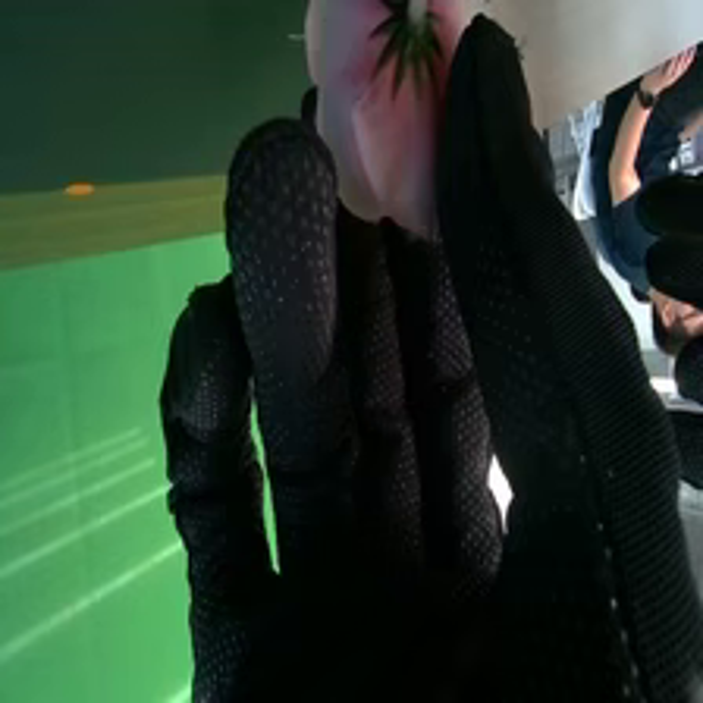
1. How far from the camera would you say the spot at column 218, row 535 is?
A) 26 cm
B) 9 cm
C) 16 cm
B
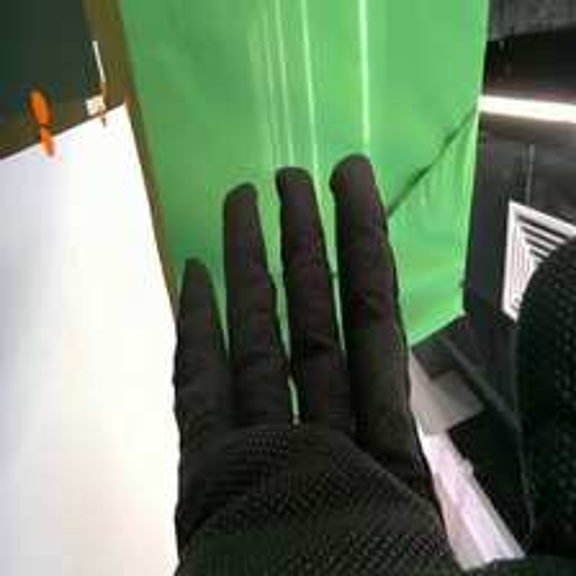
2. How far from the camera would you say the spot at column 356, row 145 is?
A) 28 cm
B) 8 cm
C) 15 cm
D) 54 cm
D
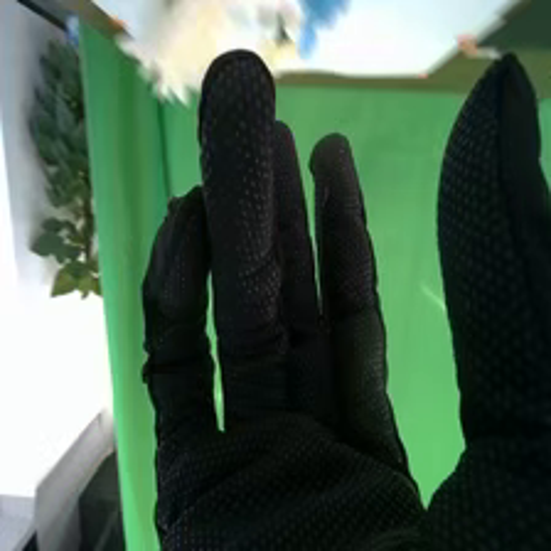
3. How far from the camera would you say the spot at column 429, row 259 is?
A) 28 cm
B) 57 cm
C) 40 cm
C
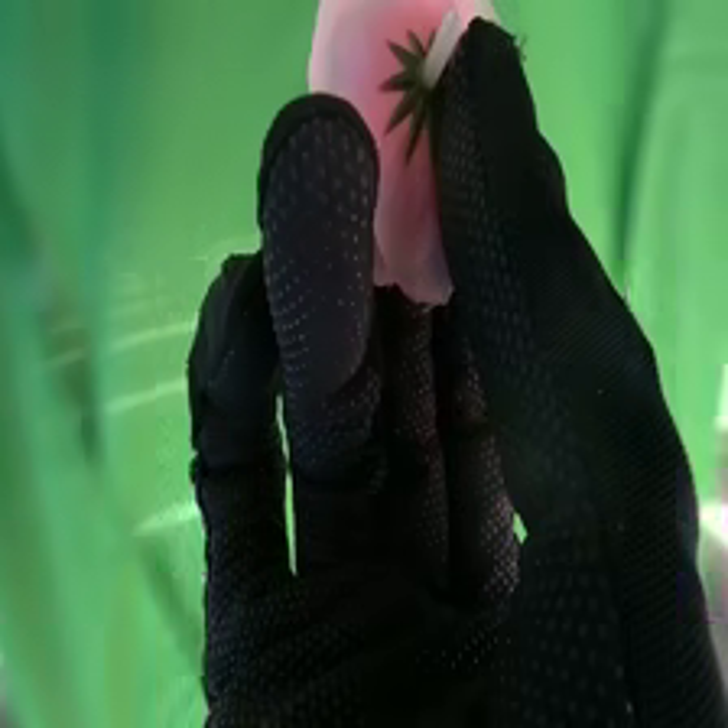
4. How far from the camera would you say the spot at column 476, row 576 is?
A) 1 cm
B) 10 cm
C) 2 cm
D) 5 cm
B
